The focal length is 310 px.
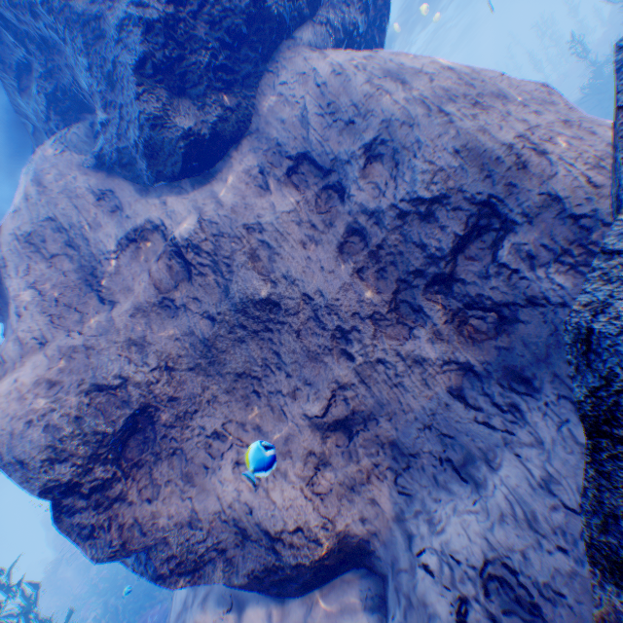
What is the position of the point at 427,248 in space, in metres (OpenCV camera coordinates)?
(1.57, -0.85, 4.21)

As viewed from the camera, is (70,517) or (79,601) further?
(79,601)

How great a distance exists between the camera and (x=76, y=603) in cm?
1728

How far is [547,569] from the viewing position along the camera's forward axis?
10.3 feet

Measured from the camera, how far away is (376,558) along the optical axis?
3.79 m

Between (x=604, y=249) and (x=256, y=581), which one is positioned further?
(x=256, y=581)

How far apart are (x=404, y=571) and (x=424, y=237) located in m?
3.98

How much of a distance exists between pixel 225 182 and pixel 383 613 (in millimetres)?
6419

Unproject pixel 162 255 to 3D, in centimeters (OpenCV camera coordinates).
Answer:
(-236, -88, 491)

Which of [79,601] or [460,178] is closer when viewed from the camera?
[460,178]

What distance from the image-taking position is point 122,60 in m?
4.65

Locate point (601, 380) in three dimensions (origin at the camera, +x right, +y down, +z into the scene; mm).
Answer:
(1528, 362, 1644)

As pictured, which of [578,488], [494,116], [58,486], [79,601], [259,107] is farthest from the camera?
[79,601]

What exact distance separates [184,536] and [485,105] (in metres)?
6.84

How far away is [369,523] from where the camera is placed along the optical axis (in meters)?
3.85

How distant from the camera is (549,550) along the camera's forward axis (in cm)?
321

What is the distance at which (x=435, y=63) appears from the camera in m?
4.71

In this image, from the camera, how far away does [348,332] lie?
4.52 metres

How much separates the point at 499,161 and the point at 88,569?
26.4m

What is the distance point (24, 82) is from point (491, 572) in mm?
10994

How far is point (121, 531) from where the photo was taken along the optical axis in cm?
370

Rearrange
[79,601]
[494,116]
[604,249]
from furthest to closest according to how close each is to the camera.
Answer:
1. [79,601]
2. [494,116]
3. [604,249]

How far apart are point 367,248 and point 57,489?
485cm
